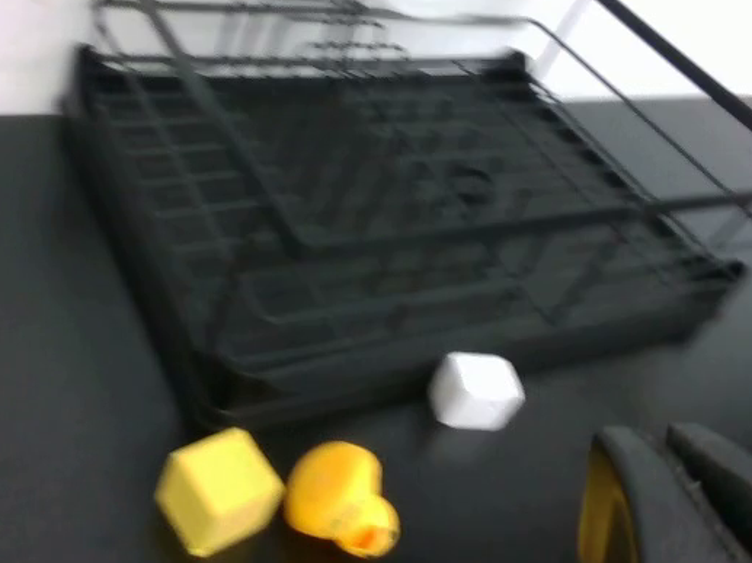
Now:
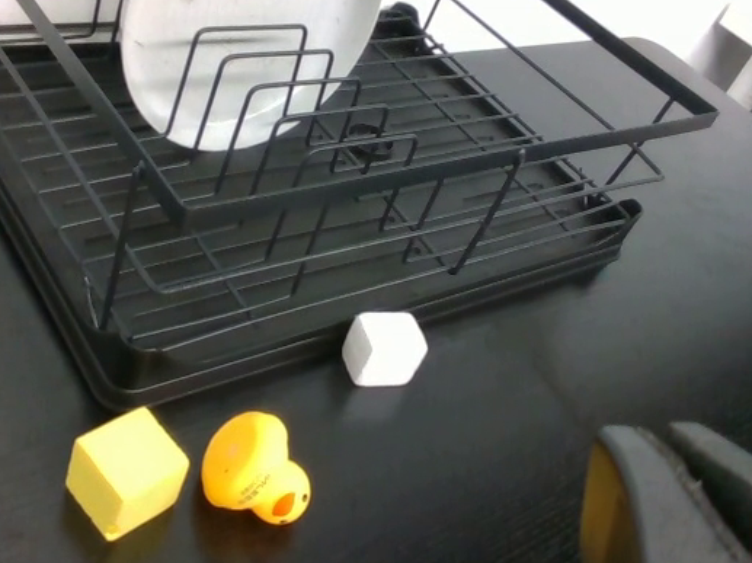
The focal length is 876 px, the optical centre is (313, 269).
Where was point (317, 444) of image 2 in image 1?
[402, 480]
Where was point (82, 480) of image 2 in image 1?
[173, 494]
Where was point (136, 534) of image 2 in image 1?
[218, 552]
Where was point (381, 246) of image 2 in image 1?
[481, 291]
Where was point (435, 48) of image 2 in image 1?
[546, 97]
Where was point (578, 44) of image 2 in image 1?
[693, 100]
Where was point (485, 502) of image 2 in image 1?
[568, 558]
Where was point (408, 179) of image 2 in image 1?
[514, 229]
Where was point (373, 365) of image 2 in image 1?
[463, 409]
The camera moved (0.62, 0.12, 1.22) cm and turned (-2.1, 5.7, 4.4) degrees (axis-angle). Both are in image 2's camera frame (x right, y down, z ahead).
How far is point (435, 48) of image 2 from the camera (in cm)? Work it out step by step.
Match in image 1: (546, 97)
Lens distortion: small
Corrected for the turn = (546, 97) rotated by (2.1, -5.7, -4.4) degrees = (442, 53)
Parallax in x = 442 - 435 = 7 px, too small to triangulate
Estimated depth: about 86.3 cm
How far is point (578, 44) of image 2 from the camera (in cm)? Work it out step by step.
Match in image 1: (693, 100)
Lens distortion: small
Corrected for the turn = (693, 100) rotated by (2.1, -5.7, -4.4) degrees = (581, 49)
Parallax in y = 49 - 44 = 5 px, too small to triangulate
Estimated depth: about 101.4 cm
